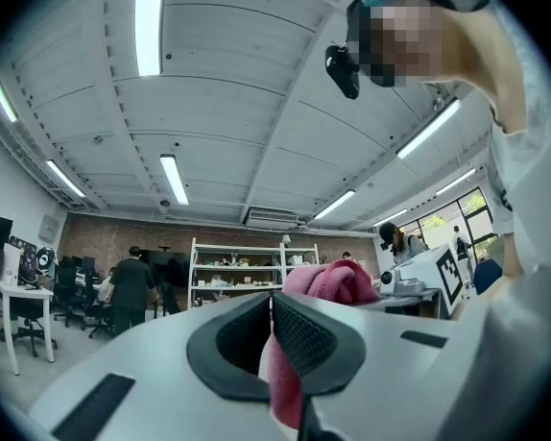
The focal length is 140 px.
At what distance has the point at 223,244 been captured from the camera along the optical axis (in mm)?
3848

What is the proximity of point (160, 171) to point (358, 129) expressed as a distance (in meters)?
3.45

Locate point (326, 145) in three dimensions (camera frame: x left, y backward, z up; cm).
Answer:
(-82.1, -212.1, 120.4)

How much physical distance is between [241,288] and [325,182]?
293.2cm

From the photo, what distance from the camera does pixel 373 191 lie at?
3.35m

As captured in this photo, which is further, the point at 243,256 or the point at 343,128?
the point at 243,256

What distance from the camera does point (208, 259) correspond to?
3.37 metres

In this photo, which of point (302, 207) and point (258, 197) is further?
point (302, 207)

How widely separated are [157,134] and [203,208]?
7.528ft

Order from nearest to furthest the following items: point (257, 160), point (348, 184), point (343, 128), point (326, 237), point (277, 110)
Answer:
point (277, 110) < point (343, 128) < point (257, 160) < point (348, 184) < point (326, 237)

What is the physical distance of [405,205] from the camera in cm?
385.6

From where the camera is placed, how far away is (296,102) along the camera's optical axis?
53.44 inches

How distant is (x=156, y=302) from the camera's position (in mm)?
2402

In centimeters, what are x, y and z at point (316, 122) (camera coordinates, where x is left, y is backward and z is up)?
(-56.3, -175.7, 135.2)

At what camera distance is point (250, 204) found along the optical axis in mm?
3216

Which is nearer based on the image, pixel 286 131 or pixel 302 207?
pixel 286 131

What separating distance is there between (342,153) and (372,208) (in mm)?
2984

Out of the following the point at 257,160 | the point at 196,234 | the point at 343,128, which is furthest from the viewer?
the point at 196,234

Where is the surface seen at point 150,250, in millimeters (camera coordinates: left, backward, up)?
(2963, -2731, -680)

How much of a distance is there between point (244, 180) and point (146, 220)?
9.709 ft

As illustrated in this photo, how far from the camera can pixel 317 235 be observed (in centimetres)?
502.4

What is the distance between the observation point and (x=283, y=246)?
11.884 feet

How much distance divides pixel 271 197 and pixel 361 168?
2.08 m
